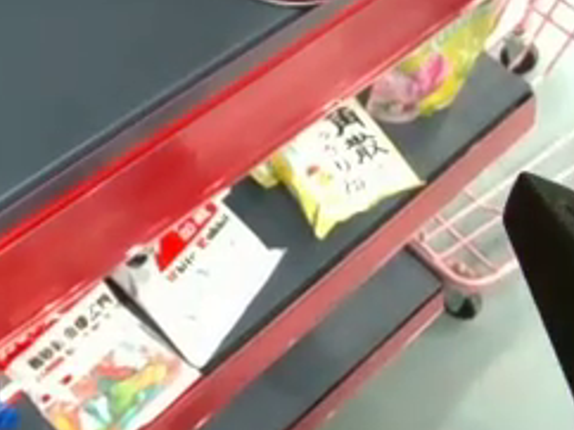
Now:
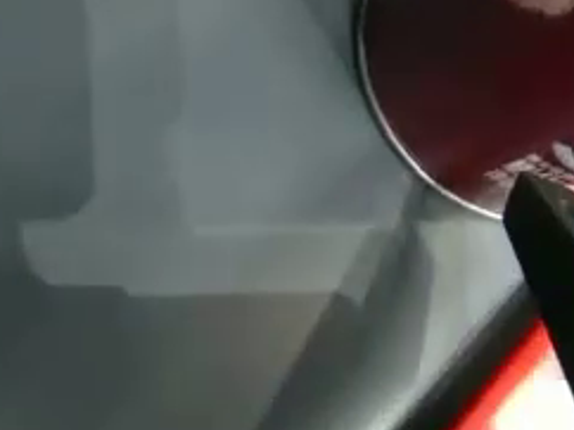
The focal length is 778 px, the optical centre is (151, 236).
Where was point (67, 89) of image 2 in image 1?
out of view
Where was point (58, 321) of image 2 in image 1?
[89, 5]
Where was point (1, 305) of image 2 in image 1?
out of view
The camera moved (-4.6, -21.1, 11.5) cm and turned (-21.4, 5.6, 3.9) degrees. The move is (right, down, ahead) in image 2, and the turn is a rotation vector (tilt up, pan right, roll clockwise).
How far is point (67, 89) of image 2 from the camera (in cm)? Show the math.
Match in image 1: out of view, so can't triangulate
Estimated depth ≈ 14.3 cm
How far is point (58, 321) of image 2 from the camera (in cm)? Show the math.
Match in image 1: (89, 5)
Lens distortion: small
Without the rotation = (89, 5) rotated by (21.4, -5.6, -3.9) degrees = (-42, -368)
Shift in y = -368 - 321 = -689 px
Pixels from centre = -368 - 236 = -604 px
Depth = (focal length · move down - pixels from centre · move ahead) / shift = (778 · (-21.1) - (-604) · 11.5) / (-689) = (-16415.8 - (-6946)) / (-689) = -9469.8 / (-689) = 13.7 cm
